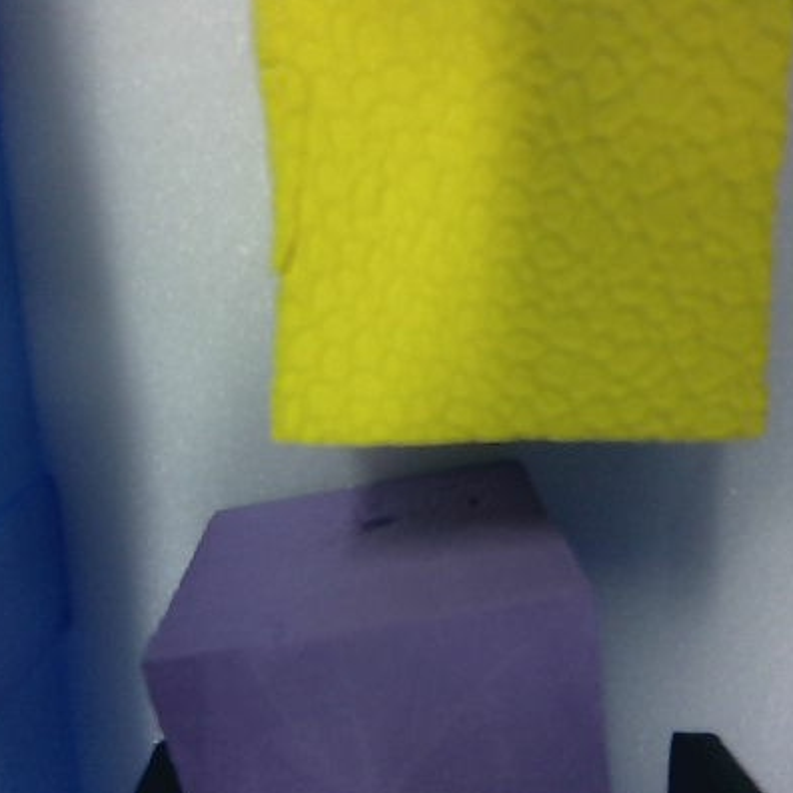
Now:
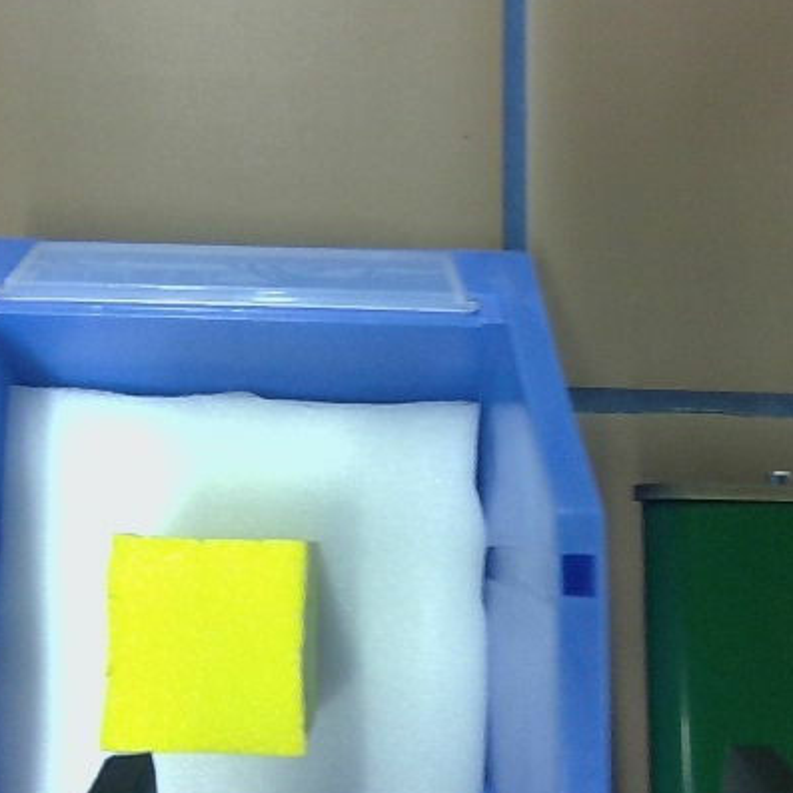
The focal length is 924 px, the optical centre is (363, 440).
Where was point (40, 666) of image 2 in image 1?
[112, 275]
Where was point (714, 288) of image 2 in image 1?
out of view
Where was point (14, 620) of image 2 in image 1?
[48, 188]
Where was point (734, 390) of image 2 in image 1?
out of view
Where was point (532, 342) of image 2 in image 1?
out of view
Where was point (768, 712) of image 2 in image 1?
out of view
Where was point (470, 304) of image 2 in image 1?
out of view
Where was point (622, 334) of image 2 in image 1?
out of view
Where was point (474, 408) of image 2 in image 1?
out of view
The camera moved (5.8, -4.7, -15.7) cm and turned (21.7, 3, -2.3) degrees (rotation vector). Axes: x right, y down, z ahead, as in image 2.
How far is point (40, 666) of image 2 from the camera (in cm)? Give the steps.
Match in image 1: (112, 275)
Lens distortion: small
Without the rotation = (112, 275) rotated by (-21.7, -3, 2.3) degrees = (58, 618)
Shift in y = 618 - 666 = -48 px
Pixels from centre = 618 - 440 = 178 px
Depth = (focal length * move down - pixels from centre * move ahead) / shift = (924 * (-4.7) - 178 * (-15.7)) / (-48) = (-4342.8 - (-2794.6)) / (-48) = -1548.2 / (-48) = 32.3 cm
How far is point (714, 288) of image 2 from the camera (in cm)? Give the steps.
Match in image 1: out of view, so can't triangulate
Depth by eye ~ 36.5 cm
